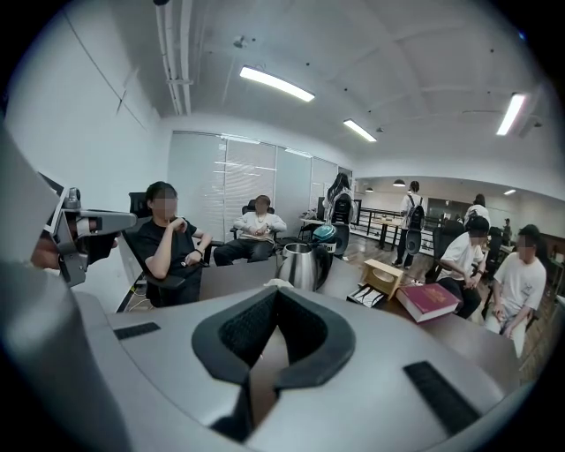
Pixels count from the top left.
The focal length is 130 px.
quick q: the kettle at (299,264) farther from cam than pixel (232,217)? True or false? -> false
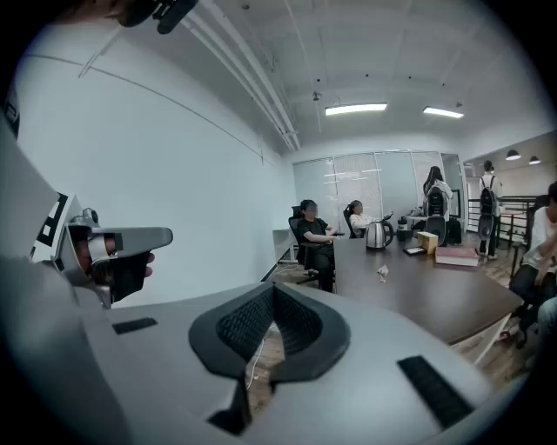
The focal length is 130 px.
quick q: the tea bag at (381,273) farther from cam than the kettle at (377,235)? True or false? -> false
